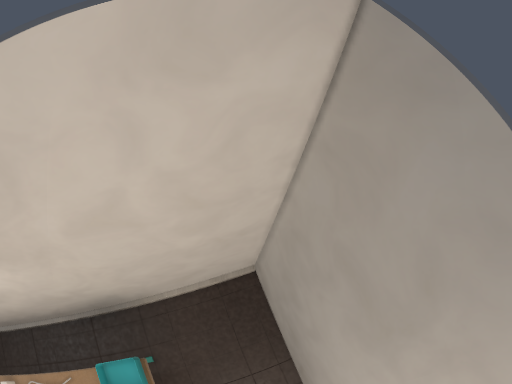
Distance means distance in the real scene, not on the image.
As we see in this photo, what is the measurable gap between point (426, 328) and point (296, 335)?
1593 millimetres

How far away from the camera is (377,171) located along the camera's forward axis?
73.8 cm

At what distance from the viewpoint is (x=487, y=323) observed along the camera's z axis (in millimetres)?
418

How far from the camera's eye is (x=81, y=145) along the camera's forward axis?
646 mm

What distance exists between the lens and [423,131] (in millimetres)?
538

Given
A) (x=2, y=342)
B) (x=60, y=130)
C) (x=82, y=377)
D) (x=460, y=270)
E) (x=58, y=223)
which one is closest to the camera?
(x=460, y=270)

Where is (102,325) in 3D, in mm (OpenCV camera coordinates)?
(-1647, 1432, 2283)

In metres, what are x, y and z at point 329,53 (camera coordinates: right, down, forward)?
(0.221, -0.417, 0.708)

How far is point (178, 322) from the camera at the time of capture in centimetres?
244.7

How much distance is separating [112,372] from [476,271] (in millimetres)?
2217

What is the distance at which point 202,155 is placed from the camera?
3.011 ft

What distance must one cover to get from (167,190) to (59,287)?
132.5 centimetres

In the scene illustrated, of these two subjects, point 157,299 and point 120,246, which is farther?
point 157,299

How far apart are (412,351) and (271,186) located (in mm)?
978

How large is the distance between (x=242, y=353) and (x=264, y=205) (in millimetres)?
1794

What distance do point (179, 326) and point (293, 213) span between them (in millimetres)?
1887

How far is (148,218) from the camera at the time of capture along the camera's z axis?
1.14 metres

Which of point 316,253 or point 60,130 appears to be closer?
point 60,130

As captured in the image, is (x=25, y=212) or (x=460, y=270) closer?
(x=460, y=270)

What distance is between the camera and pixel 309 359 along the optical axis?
72.29 inches

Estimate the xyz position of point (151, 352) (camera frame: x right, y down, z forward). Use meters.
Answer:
(-1.068, 1.640, 2.239)

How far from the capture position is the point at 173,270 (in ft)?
6.40

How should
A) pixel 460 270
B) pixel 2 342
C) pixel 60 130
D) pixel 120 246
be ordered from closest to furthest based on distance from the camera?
pixel 460 270 < pixel 60 130 < pixel 120 246 < pixel 2 342
